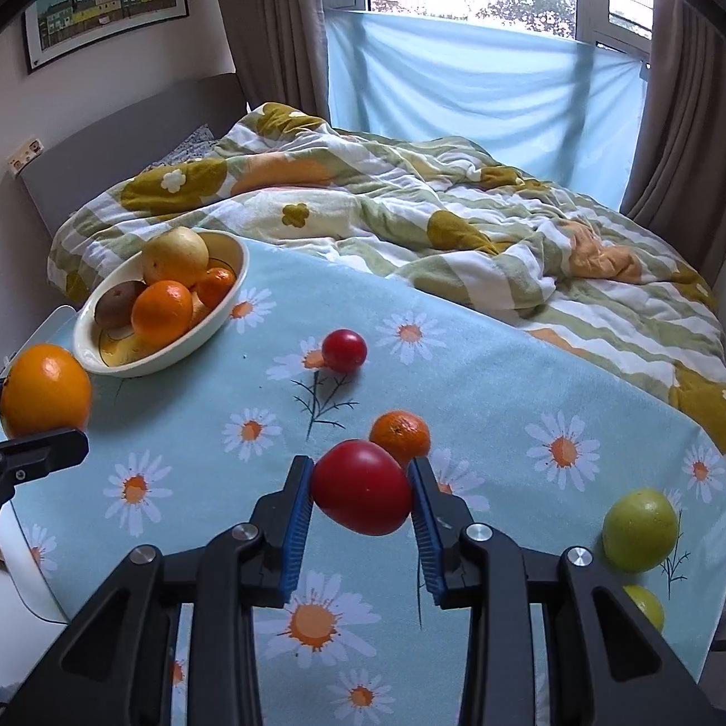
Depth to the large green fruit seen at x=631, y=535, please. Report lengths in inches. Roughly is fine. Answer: The depth is 5 in.
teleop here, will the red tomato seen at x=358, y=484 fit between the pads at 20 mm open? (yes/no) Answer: no
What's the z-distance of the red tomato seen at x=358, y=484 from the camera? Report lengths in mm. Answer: Roughly 102 mm.
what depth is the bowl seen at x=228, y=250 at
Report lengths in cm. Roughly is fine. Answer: The depth is 32 cm.
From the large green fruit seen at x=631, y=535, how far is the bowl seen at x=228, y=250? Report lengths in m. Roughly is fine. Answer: I get 0.41 m.
